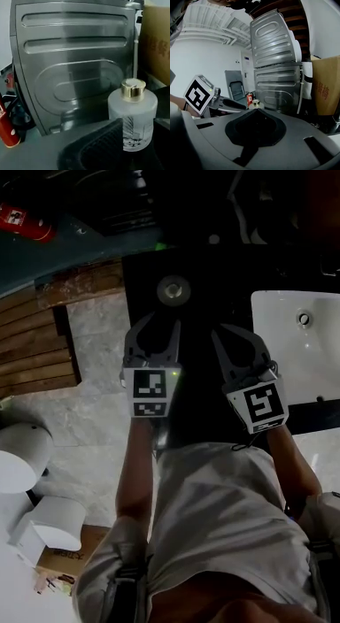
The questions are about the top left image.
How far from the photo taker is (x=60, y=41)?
41.3 centimetres

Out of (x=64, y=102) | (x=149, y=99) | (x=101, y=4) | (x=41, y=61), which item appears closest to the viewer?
(x=149, y=99)

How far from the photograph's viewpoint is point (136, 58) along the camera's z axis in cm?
48.6

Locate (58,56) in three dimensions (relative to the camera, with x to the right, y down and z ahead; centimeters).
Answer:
(-10.4, -10.5, 43.5)

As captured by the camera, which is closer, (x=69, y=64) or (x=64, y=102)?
(x=69, y=64)

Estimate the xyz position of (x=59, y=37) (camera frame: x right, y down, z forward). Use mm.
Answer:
(-100, -166, 407)

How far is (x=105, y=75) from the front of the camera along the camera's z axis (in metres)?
0.494

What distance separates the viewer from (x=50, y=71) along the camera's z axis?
1.503 ft

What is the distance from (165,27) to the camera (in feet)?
1.334

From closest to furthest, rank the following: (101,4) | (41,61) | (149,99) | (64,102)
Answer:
(149,99), (101,4), (41,61), (64,102)

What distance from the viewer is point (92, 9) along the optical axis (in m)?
0.368

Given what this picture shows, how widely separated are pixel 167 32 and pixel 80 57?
44.3cm

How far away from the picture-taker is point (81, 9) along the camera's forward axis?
1.206 feet

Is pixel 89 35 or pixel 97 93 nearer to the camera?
pixel 89 35

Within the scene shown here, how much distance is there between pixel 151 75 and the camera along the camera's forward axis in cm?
66.5

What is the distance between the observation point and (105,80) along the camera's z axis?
0.505m

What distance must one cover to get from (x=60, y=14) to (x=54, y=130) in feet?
1.681

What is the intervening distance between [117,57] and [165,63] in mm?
275

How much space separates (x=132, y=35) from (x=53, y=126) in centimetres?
57.0

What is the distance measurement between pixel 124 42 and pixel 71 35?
0.225 m

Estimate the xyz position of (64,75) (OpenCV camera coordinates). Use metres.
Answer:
(-0.081, -0.035, 0.472)

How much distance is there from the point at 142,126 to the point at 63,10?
1.389ft

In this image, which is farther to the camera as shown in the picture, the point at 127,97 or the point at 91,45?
the point at 91,45
